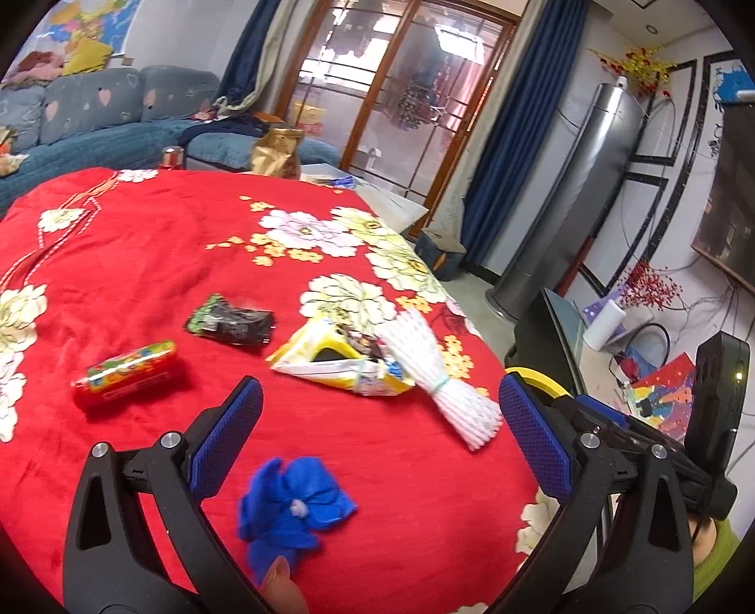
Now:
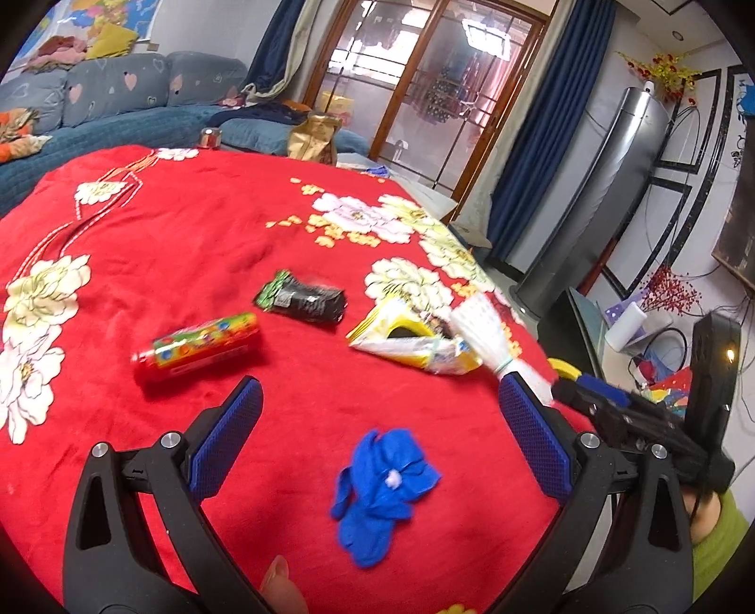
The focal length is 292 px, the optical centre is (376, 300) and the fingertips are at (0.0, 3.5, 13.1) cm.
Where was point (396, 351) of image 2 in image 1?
[319, 374]
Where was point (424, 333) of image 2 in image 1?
[349, 355]
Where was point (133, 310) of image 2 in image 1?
[79, 338]
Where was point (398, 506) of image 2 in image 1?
[295, 535]
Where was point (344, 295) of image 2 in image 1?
[273, 317]
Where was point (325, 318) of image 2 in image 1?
[250, 342]
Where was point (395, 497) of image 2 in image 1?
[297, 526]
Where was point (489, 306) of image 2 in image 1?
[423, 323]
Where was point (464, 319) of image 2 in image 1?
[394, 338]
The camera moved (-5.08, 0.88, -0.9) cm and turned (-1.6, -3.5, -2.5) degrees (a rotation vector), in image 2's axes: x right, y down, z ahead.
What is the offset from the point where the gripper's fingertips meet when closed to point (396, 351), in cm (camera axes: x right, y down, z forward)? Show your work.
In image 1: (319, 374)
Lens distortion: small
With the camera's turn undone = (319, 374) rotated by (1.6, 3.5, 2.5) degrees = (335, 363)
Disparity in x = 335 - 396 = -61 px
Pixels from centre = 335 - 376 = -41 px
Depth = (focal length · move right - pixels from centre · move ahead) / disparity = (292 · (-5.08) - (-41) · (-0.9)) / (-61) = (-1483.36 - 36.9) / (-61) = -1520.26 / (-61) = 24.9 cm
Right of the camera = (x - centre x) · depth / focal length = (396 - 376) · 24.9 / 292 = 1.7 cm
Down from the camera = (y - centre y) · depth / focal length = (351 - 300) · 24.9 / 292 = 4.3 cm
From the fingertips = (right, down, depth) - fingertips = (1.7, 4.3, 24.9) - (0.0, 3.5, 13.1) = (1.7, 0.8, 11.8) cm
Would the fingertips close on that exact spot? no
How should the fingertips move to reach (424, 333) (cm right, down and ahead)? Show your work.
In image 1: (349, 355)
Lens distortion: small
With the camera's turn undone = (349, 355) rotated by (1.6, 3.5, 2.5) degrees = (365, 346)
Disparity in x = 365 - 424 = -59 px
Pixels from centre = 365 - 376 = -11 px
Depth = (focal length · move right - pixels from centre · move ahead) / disparity = (292 · (-5.08) - (-11) · (-0.9)) / (-59) = (-1483.36 - 9.9) / (-59) = -1493.26 / (-59) = 25.3 cm
Right of the camera = (x - centre x) · depth / focal length = (424 - 376) · 25.3 / 292 = 4.2 cm
Down from the camera = (y - centre y) · depth / focal length = (333 - 300) · 25.3 / 292 = 2.9 cm
From the fingertips = (right, down, depth) - fingertips = (4.2, 2.9, 25.3) - (0.0, 3.5, 13.1) = (4.2, -0.6, 12.2) cm
Would the fingertips close on that exact spot? no
